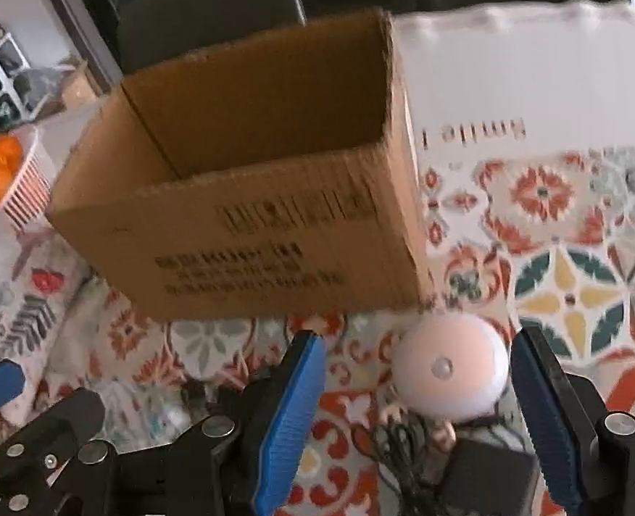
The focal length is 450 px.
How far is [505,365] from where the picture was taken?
9.70 inches

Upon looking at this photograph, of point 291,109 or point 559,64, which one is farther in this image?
point 559,64

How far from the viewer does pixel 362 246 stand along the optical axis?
24.8 centimetres

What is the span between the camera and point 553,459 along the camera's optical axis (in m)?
0.066

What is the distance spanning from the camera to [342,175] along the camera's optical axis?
0.665ft

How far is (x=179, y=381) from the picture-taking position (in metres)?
0.341

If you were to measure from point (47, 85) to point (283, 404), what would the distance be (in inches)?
75.65

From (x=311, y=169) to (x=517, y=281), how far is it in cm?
18.0

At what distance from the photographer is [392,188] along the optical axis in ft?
0.684

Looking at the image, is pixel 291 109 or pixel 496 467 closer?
pixel 496 467

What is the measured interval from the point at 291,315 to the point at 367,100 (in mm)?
174

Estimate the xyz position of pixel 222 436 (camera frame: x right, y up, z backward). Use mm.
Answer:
(-19, -34, -80)

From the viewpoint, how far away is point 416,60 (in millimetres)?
476

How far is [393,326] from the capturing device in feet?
1.012

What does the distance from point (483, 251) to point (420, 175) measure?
0.315ft

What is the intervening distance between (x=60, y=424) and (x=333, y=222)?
16.3cm

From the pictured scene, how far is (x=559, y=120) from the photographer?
360 millimetres

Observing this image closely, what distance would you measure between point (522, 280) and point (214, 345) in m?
0.239

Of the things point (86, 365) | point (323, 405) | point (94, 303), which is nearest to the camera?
point (323, 405)

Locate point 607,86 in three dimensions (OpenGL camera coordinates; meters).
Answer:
(0.293, 0.178, -0.366)

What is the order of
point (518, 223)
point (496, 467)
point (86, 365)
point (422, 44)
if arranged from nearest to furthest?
point (496, 467)
point (518, 223)
point (86, 365)
point (422, 44)

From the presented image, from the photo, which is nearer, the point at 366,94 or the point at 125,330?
the point at 366,94

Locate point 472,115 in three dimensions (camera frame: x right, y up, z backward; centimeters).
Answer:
(14.7, 13.8, -39.7)
